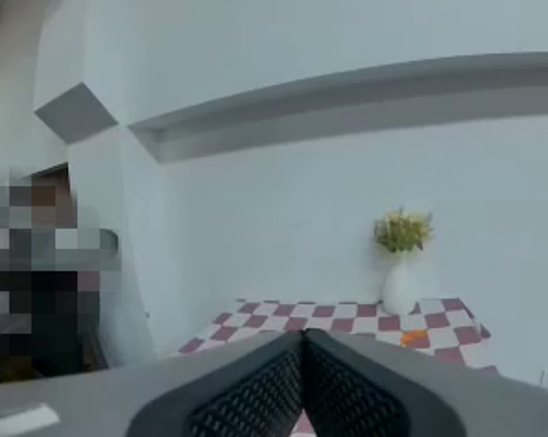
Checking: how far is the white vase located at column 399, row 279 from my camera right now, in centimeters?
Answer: 76 centimeters.
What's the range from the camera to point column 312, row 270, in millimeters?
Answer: The camera is 963 millimeters from point column 312, row 270.
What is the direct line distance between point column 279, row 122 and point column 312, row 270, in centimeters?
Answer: approx 53 centimeters
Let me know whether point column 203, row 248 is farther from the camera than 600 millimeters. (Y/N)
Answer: Y
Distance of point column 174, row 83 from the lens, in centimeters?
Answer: Roughly 88 centimeters from the viewpoint.
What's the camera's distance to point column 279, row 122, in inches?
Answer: Somewhere near 36 inches.
